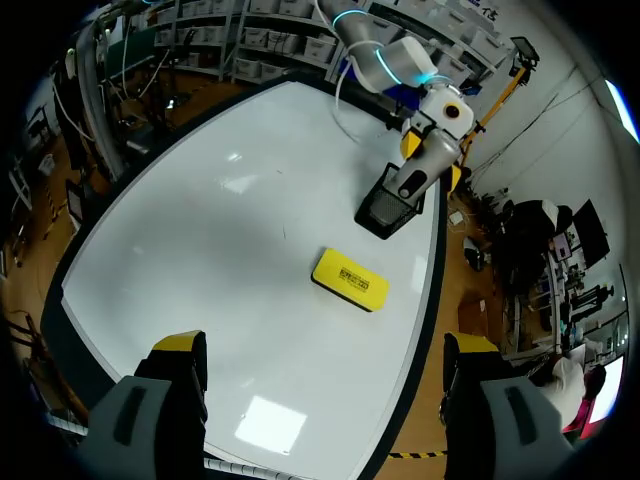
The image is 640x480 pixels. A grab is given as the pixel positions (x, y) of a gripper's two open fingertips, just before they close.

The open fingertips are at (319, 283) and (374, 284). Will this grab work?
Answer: No

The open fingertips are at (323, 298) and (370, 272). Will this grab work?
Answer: Yes

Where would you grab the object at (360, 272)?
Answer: [[332, 308], [356, 259]]

